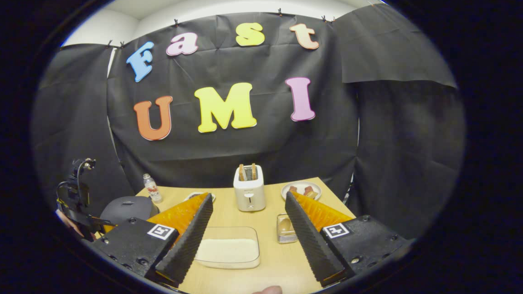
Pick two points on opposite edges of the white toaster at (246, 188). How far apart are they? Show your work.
Physical span ≈ 11.6 cm
Opposite edges: (234, 190), (263, 187)
Apparent span = √((263 - 234)² + (190 - 187)²) = 29 px
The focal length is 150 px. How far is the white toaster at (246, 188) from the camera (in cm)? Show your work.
Distance from the camera = focal length × physical span / apparent span = 150 × 11.6 / 29 = 60.0 cm
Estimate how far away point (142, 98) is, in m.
0.78
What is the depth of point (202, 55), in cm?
80.6
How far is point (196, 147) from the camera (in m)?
0.89
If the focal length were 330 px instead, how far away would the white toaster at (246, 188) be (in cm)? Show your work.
Distance from the camera = focal length × physical span / apparent span = 330 × 11.6 / 29 = 132.0 cm
